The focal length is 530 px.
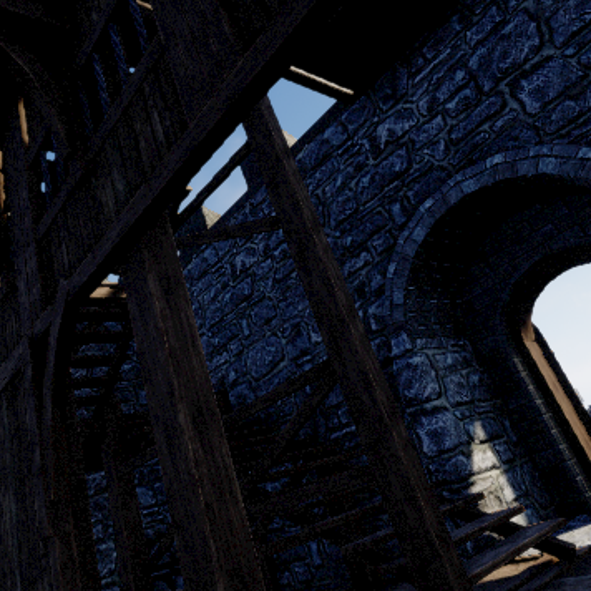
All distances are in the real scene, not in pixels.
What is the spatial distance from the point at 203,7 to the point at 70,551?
13.2 feet

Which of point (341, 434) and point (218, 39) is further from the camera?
point (341, 434)

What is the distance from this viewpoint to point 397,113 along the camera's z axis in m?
7.15

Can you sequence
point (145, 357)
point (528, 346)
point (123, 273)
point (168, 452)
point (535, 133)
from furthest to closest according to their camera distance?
point (528, 346), point (535, 133), point (123, 273), point (145, 357), point (168, 452)

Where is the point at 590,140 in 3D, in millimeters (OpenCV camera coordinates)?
(2916, -1590, 5595)

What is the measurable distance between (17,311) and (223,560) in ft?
11.4

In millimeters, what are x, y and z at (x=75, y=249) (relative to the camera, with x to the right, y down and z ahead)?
(-1830, -381, 4183)

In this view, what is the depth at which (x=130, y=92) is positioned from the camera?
3575mm

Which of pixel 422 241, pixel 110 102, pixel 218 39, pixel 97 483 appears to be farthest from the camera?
pixel 97 483

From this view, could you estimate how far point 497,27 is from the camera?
622cm

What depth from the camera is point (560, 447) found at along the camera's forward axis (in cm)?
700

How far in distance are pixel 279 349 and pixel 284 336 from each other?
0.24 meters

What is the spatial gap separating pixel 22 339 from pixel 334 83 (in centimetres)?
520

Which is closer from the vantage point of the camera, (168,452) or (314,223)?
(168,452)

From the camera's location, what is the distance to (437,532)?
13.9 ft

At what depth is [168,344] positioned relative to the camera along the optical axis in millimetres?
3348

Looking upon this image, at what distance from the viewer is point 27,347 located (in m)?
4.59

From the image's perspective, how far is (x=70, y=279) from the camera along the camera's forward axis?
4.10 metres

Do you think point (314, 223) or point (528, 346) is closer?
point (314, 223)

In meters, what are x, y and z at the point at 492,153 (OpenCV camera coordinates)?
(2.21, -1.66, 6.28)

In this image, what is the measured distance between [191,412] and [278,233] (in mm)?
5798

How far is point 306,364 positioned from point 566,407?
339 centimetres

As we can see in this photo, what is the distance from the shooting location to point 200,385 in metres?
3.37
